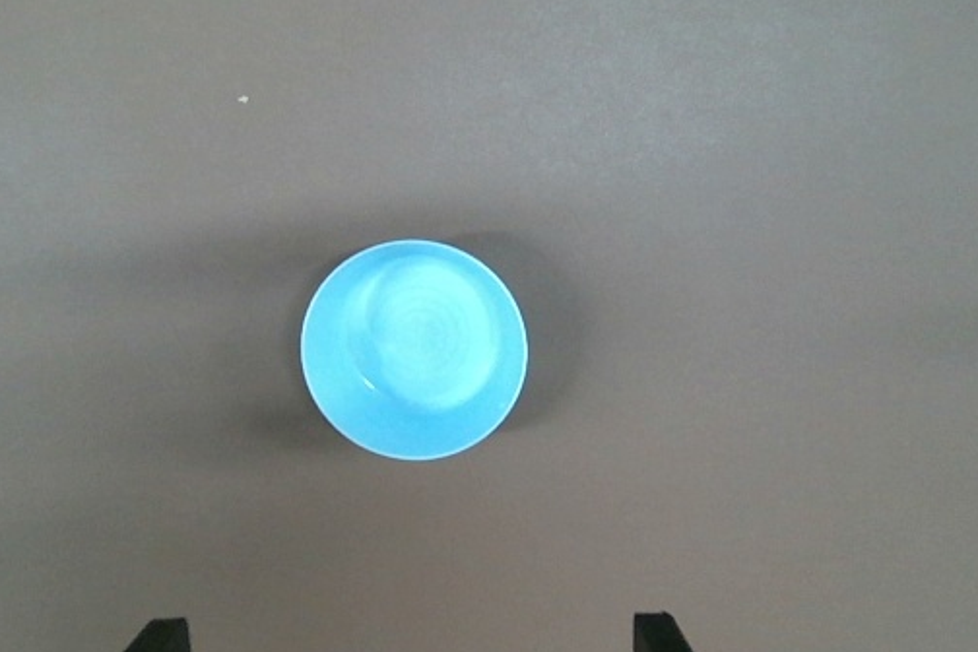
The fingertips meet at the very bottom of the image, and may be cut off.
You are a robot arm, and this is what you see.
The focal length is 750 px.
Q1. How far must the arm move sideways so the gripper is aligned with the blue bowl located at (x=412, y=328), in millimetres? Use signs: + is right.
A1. -16

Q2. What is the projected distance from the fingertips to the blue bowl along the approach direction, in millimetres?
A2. 283

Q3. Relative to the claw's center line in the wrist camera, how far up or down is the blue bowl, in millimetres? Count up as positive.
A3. 43

